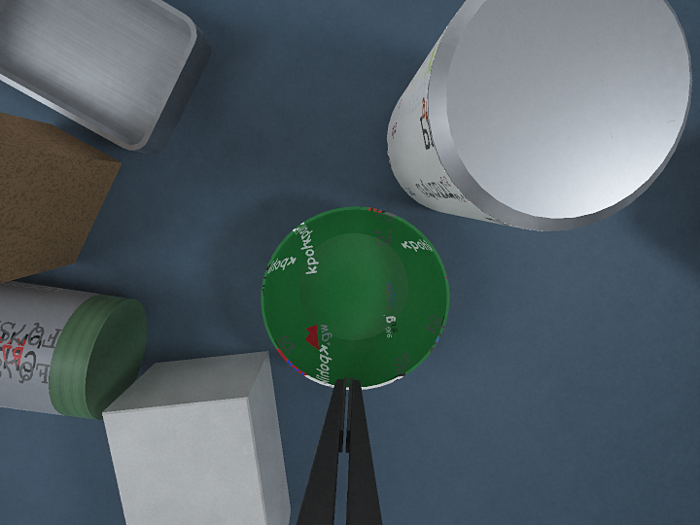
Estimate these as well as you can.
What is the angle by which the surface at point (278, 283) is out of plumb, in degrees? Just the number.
28
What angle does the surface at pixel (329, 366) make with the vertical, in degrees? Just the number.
23
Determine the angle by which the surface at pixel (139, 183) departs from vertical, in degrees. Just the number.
90
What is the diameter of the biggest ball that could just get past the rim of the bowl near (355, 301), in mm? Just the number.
86
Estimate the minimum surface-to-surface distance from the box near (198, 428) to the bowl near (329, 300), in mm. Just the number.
16
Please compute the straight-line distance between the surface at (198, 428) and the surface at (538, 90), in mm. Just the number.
181
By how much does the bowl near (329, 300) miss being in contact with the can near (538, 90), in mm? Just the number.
12
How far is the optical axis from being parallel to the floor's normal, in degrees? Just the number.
10
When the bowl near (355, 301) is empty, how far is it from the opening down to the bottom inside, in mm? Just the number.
29
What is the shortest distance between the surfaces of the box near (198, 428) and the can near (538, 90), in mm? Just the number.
116
